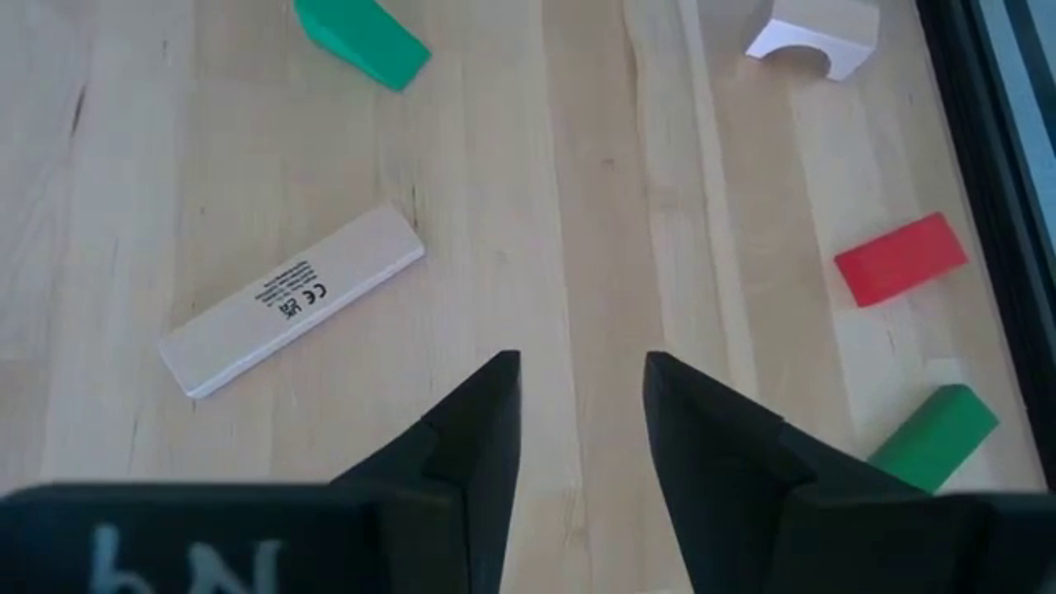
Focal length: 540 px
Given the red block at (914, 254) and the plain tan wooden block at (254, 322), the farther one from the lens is the red block.
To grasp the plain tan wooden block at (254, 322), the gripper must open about three centimetres.
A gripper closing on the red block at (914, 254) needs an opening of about three centimetres.
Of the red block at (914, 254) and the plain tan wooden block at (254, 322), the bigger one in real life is the plain tan wooden block.
